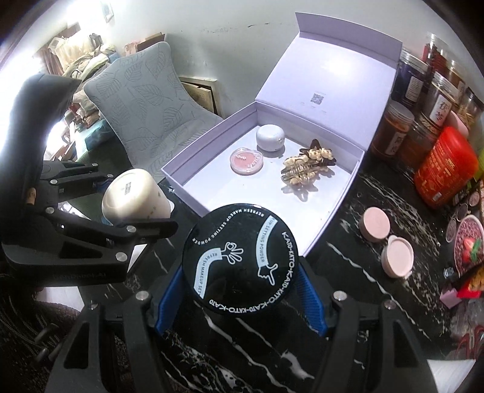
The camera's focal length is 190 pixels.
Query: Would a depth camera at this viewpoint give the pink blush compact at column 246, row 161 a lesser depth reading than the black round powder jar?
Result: No.
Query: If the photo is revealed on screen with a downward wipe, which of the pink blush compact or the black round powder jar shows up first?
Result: The pink blush compact.
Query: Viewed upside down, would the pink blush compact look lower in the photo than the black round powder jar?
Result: Yes.
